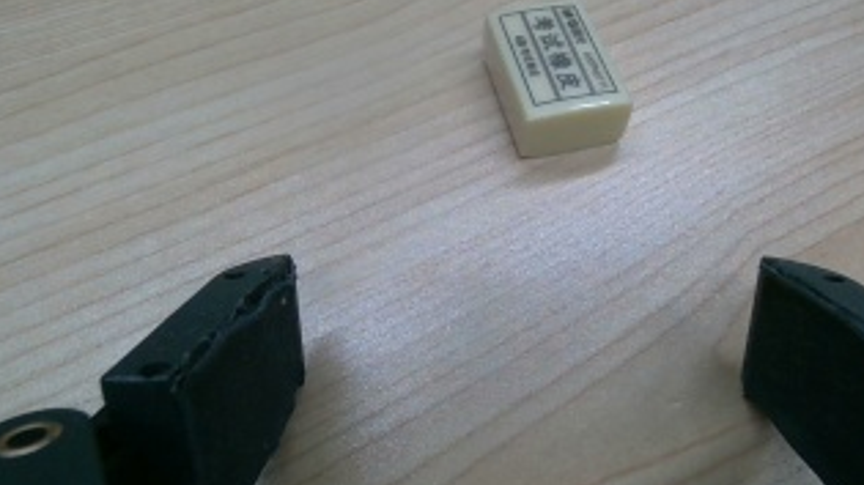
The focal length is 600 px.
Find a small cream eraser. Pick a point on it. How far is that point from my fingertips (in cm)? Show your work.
Where the fingertips would meet: at (517, 297), depth ≈ 11.4 cm
Small cream eraser: at (566, 100), depth ≈ 11.8 cm
Ahead = object depth - fingertip depth = 11.8 - 11.4 = 0.4 cm
Right of the fingertips ≈ 1.0 cm
Down from the fingertips ≈ -3.9 cm
Distance = sqrt(ahead^2 + right^2 + down^2) = sqrt(0.4^2 + 1.0^2 + (-3.9)^2) = 4.0 cm
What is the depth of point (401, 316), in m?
0.11
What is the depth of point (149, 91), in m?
0.14
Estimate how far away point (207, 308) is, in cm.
7.3
